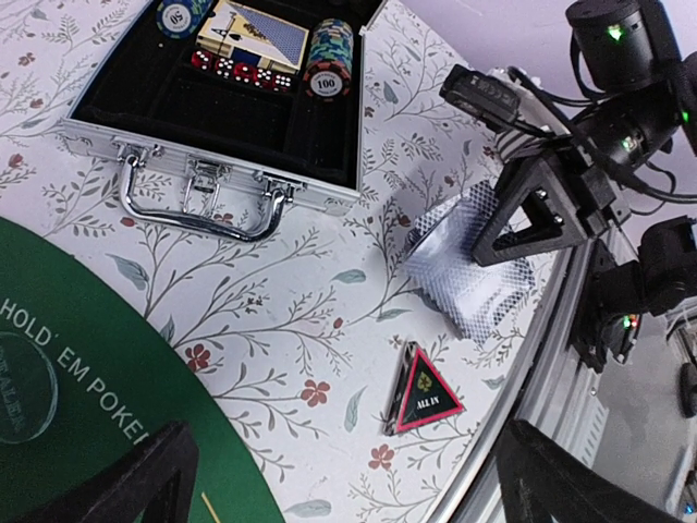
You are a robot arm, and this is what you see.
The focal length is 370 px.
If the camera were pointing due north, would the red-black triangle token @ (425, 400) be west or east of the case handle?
East

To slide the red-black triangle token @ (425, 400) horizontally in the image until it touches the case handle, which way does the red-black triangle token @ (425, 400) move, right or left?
Left

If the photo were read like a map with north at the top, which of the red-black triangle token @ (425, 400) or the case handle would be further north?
The case handle

